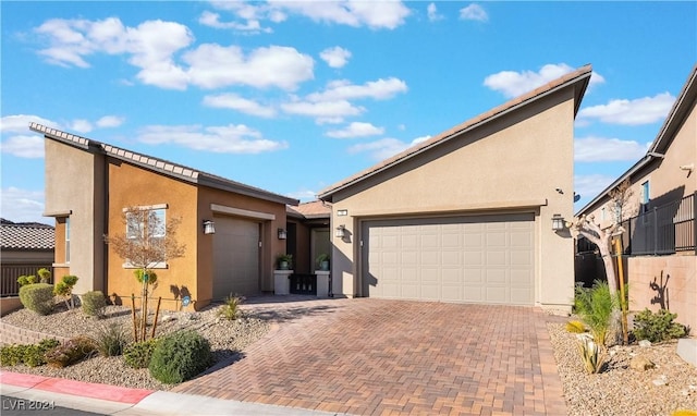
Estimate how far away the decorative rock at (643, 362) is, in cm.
734.8
